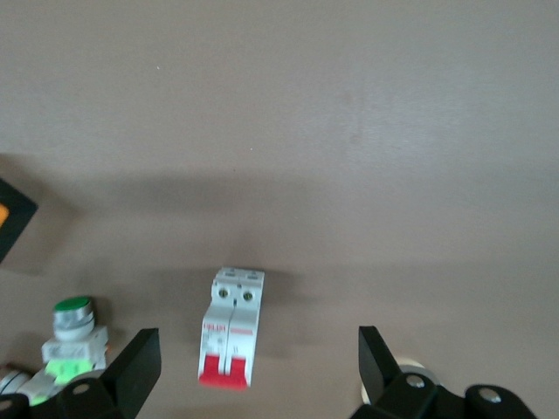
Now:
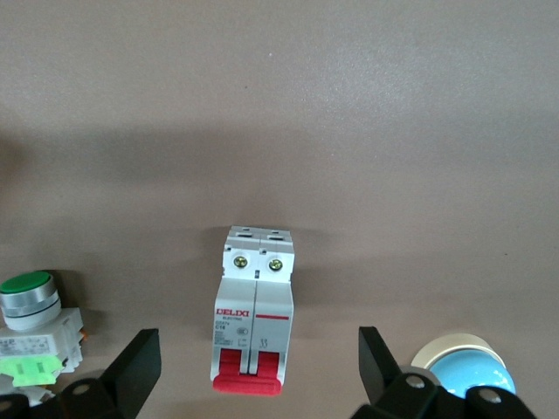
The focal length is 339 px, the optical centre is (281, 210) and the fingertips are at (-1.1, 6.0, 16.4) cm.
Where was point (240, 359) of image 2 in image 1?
[219, 361]
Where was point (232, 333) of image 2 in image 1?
[214, 342]
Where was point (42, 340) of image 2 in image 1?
[79, 349]
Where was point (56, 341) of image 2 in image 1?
[89, 350]
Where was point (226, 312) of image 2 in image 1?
[210, 326]
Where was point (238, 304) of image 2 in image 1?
[219, 321]
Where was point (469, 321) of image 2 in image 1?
[408, 347]
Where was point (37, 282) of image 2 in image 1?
[79, 304]
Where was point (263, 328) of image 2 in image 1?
[235, 339]
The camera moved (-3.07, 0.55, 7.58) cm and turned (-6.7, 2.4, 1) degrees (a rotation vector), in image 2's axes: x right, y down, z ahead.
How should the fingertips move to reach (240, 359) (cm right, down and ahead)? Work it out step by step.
In image 1: (219, 361)
Lens distortion: small
Without the rotation = (219, 361) rotated by (6.7, -2.4, -1) degrees = (209, 318)
Disparity in y = 318 - 359 = -41 px
Pixels from centre = 318 - 210 = 108 px
Depth = (focal length · move down - pixels from centre · move ahead) / disparity = (339 · 0.55 - 108 · 7.58) / (-41) = (186.45 - 818.64) / (-41) = -632.19 / (-41) = 15.4 cm
Right of the camera = (x - centre x) · depth / focal length = (240 - 281) · 15.4 / 339 = -1.9 cm
Down from the camera = (y - centre y) · depth / focal length = (359 - 210) · 15.4 / 339 = 6.8 cm
Offset = (right, down, depth) - fingertips = (-1.9, 6.8, 15.4) - (-1.1, 6.0, 16.4) = (-0.8, 0.8, -1.0) cm
Is that point where the fingertips would close? yes
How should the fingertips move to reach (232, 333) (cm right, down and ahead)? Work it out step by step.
In image 1: (214, 342)
Lens distortion: small
Without the rotation = (214, 342) rotated by (6.7, -2.4, -1) degrees = (204, 300)
Disparity in y = 300 - 333 = -33 px
Pixels from centre = 300 - 210 = 90 px
Depth = (focal length · move down - pixels from centre · move ahead) / disparity = (339 · 0.55 - 90 · 7.58) / (-33) = (186.45 - 682.2) / (-33) = -495.75 / (-33) = 15.0 cm
Right of the camera = (x - centre x) · depth / focal length = (232 - 281) · 15.0 / 339 = -2.2 cm
Down from the camera = (y - centre y) · depth / focal length = (333 - 210) · 15.0 / 339 = 5.4 cm
Offset = (right, down, depth) - fingertips = (-2.2, 5.4, 15.0) - (-1.1, 6.0, 16.4) = (-1.1, -0.6, -1.4) cm
Is that point where the fingertips would close? yes
